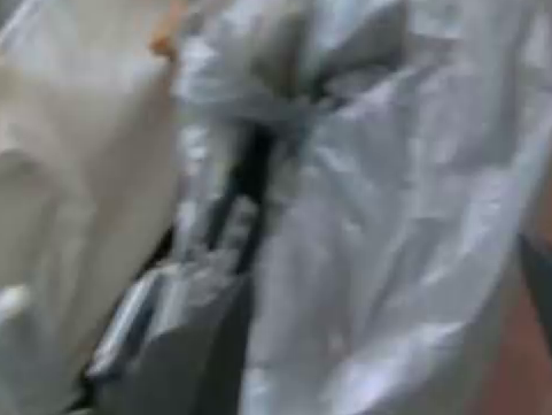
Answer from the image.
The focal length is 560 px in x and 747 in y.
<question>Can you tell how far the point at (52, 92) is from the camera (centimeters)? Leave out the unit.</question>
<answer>57.4</answer>
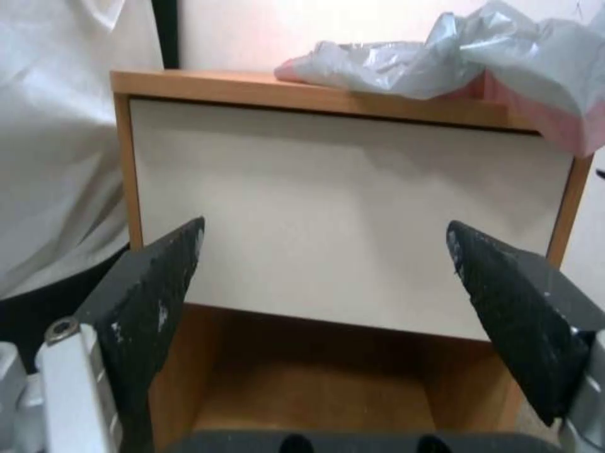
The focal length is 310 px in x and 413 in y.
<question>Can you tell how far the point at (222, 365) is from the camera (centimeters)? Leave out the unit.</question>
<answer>55.3</answer>
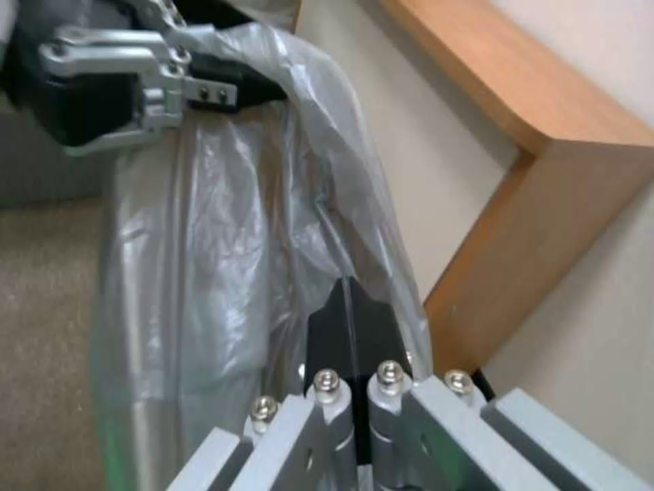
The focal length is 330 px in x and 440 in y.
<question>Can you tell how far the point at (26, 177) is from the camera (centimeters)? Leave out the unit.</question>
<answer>53.5</answer>
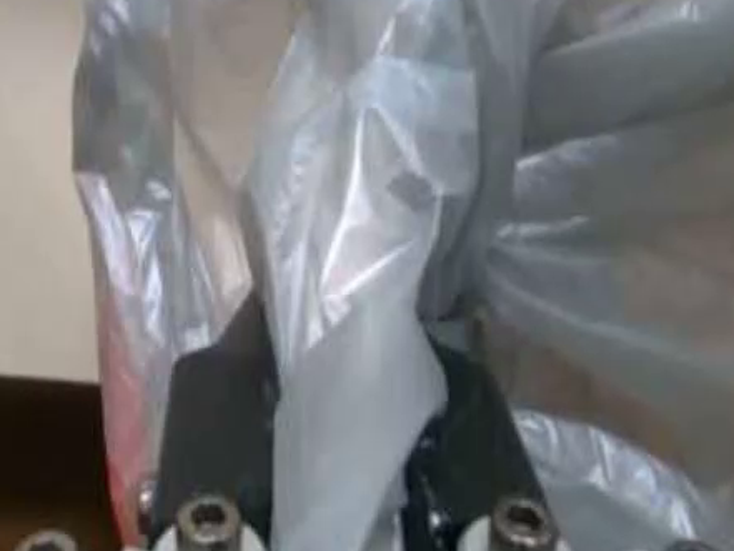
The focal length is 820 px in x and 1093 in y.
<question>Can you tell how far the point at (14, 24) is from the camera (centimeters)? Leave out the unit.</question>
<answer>24.1</answer>
